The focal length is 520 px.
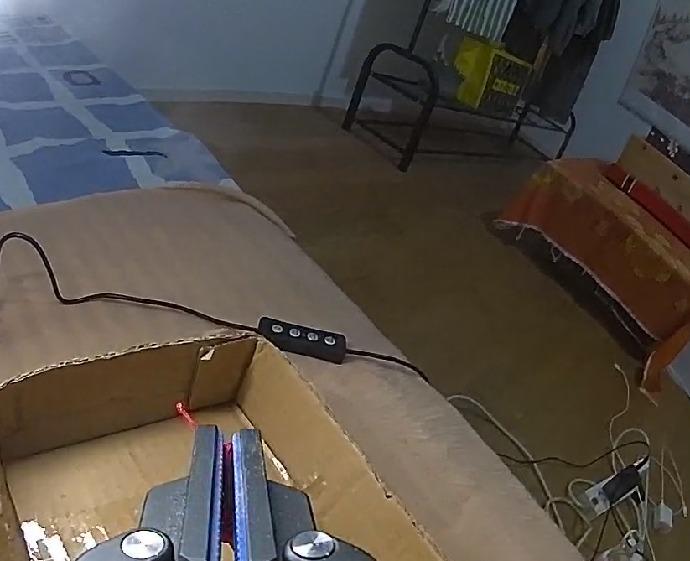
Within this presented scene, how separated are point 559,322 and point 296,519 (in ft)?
4.551

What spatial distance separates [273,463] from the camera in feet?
0.964

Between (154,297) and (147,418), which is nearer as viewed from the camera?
(147,418)

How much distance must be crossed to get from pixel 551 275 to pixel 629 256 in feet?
0.917

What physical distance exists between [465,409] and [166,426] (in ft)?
2.397

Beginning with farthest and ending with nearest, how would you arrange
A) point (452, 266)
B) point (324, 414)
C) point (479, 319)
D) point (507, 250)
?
1. point (507, 250)
2. point (452, 266)
3. point (479, 319)
4. point (324, 414)

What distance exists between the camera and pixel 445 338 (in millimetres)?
1078

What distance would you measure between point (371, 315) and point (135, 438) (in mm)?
795

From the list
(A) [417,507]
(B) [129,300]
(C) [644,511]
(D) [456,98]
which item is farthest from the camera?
(D) [456,98]

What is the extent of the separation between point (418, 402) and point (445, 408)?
0.099 ft

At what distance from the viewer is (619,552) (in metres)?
0.723

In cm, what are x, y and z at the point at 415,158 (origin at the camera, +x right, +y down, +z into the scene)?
(27.9, -46.1, 192.5)

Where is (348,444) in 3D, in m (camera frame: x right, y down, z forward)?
(0.004, 0.084, 0.258)

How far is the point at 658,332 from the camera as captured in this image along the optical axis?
1298 mm

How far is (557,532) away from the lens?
0.348m

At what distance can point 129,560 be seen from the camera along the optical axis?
0.215 ft

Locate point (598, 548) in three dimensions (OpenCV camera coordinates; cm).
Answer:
(47.4, 44.4, 74.2)

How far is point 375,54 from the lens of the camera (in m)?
1.739

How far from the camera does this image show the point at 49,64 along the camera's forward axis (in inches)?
30.75

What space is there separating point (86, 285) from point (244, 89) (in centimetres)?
160.4

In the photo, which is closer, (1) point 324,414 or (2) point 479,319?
(1) point 324,414

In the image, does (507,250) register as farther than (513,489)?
Yes

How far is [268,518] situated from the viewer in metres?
0.084
